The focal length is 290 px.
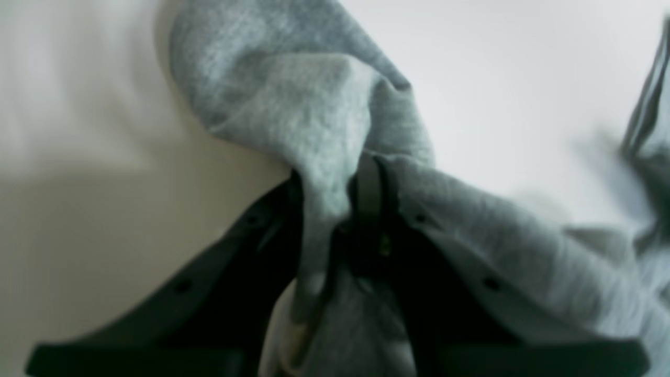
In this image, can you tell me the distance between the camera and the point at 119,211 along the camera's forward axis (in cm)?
10.6

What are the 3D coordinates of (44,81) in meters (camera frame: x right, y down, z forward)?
(-0.111, -0.041, 0.104)

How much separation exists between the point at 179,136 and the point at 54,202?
0.161 feet

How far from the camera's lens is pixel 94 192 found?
10.4 cm

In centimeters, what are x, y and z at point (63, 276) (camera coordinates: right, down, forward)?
(-9.9, 3.0, 10.0)

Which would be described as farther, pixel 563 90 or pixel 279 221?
pixel 563 90

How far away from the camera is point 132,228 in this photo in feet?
0.347

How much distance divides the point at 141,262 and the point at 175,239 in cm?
1.4

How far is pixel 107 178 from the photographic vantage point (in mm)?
106

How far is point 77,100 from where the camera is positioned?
106 mm

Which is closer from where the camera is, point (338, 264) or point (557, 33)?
point (338, 264)

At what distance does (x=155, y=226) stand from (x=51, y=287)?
40 millimetres

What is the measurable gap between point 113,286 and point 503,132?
173mm

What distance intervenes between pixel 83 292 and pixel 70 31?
0.099 m

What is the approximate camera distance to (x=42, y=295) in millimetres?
99

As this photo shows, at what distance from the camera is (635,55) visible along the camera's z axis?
14.0cm

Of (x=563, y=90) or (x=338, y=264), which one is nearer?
(x=338, y=264)

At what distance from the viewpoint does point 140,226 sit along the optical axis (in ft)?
0.349

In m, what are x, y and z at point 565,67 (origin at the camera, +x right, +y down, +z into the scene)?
(0.110, -0.061, 0.138)

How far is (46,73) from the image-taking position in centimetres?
10.5

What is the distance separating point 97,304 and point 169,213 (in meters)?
0.039
